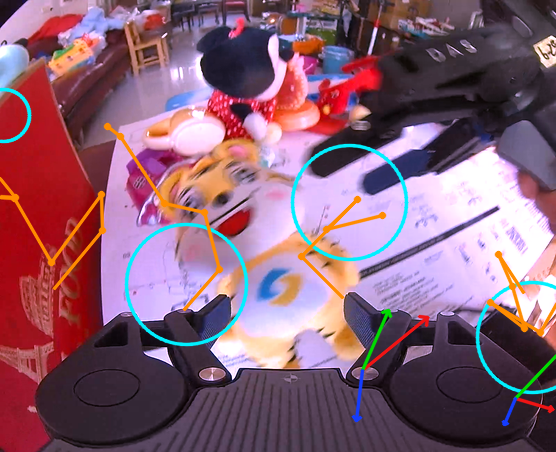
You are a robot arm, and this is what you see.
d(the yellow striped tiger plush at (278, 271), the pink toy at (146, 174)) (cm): 22
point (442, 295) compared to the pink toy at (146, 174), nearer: point (442, 295)
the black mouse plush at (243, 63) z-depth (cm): 22
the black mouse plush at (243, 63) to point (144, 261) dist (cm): 23
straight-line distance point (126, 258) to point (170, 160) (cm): 13
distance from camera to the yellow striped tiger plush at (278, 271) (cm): 16
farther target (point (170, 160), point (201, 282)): point (170, 160)
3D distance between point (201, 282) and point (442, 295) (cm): 25
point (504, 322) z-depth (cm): 21
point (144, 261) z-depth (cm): 24
